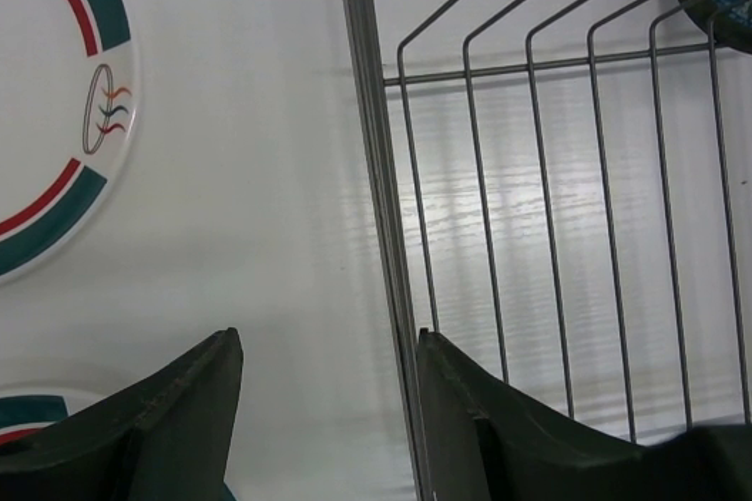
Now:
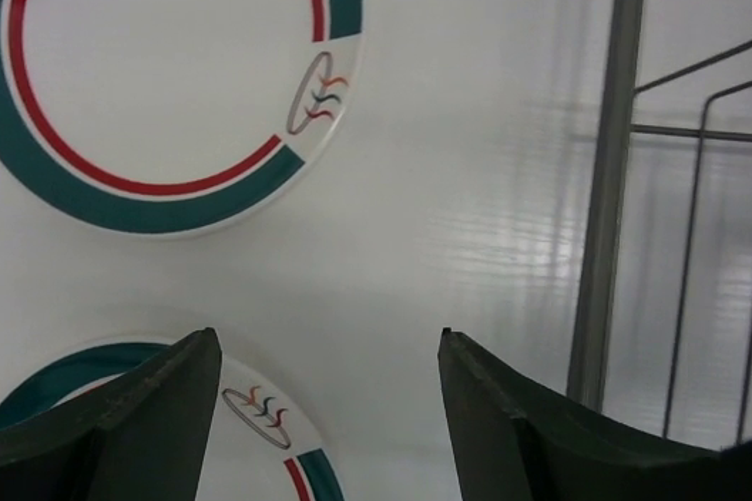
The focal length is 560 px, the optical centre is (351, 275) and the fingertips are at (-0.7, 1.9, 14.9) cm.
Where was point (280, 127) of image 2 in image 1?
[76, 149]
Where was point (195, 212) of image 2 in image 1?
[10, 255]
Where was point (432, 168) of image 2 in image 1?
[241, 158]
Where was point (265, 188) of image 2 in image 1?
[74, 214]
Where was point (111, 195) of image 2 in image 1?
out of view
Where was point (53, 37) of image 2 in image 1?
out of view
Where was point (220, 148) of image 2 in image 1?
[16, 185]
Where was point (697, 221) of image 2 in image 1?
[482, 154]
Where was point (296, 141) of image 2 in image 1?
[95, 160]
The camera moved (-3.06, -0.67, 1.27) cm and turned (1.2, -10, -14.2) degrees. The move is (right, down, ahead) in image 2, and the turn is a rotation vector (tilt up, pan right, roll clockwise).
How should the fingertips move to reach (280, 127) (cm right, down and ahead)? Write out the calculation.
Match in image 1: (76, 149)
Lens distortion: small
Without the rotation = (76, 149) rotated by (-1.2, 10, 14.2) degrees = (223, 121)
Shift in x = 223 - 280 = -57 px
Pixels from centre = 223 - 351 = -128 px
Depth = (focal length * move right - pixels from centre * move ahead) / shift = (560 * (-3.06) - (-128) * 1.27) / (-57) = (-1713.6 - (-162.56)) / (-57) = -1551.04 / (-57) = 27.2 cm
Right of the camera = (x - centre x) * depth / focal length = (280 - 351) * 27.2 / 560 = -3.4 cm
Down from the camera = (y - centre y) * depth / focal length = (127 - 275) * 27.2 / 560 = -7.2 cm
Offset = (right, down, depth) - fingertips = (-3.4, -7.2, 27.2) - (-0.7, 1.9, 14.9) = (-2.7, -9.1, 12.3) cm
Would the fingertips close on that exact spot? no
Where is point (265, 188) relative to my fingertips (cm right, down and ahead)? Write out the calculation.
Match in image 1: (74, 214)
Lens distortion: small
Without the rotation = (74, 214) rotated by (-1.2, 10, 14.2) degrees = (207, 179)
Shift in x = 207 - 265 = -58 px
Pixels from centre = 207 - 351 = -144 px
Depth = (focal length * move right - pixels from centre * move ahead) / shift = (560 * (-3.06) - (-144) * 1.27) / (-58) = (-1713.6 - (-182.88)) / (-58) = -1530.72 / (-58) = 26.4 cm
Right of the camera = (x - centre x) * depth / focal length = (265 - 351) * 26.4 / 560 = -4.1 cm
Down from the camera = (y - centre y) * depth / focal length = (188 - 275) * 26.4 / 560 = -4.1 cm
Offset = (right, down, depth) - fingertips = (-4.1, -4.1, 26.4) - (-0.7, 1.9, 14.9) = (-3.4, -6.0, 11.5) cm
Would the fingertips close on that exact spot? no
